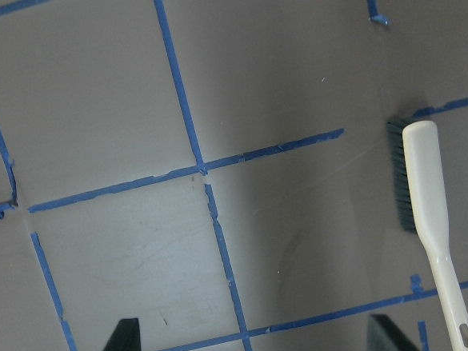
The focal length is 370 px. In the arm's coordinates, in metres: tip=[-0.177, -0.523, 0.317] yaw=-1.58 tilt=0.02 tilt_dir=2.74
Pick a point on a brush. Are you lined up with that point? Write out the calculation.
Brush: pixel (420, 191)
Spot straight below the gripper: (235, 203)
Offset right in the picture ≈ 0.209 m
Offset up in the picture ≈ 0.018 m
Picture right, in the arm's axes = (cos(yaw), sin(yaw)) = (cos(-1.58), sin(-1.58)) = (-0.009, -1.000)
Picture up, in the arm's axes = (-sin(yaw), cos(yaw)) = (1.000, -0.009)
Move = offset right * picture right + offset up * picture up = 0.209 * (-0.009, -1.000) + 0.018 * (1.000, -0.009) = (0.016, -0.209) m
Target = tip + move = (-0.177, -0.523) + (0.016, -0.209) = (-0.161, -0.732) m
Length of the move = sqrt(0.016^2 + (-0.209)^2) = 0.210 m
Lined up (within 0.02 m)? 0.210 >= 0.02, so no
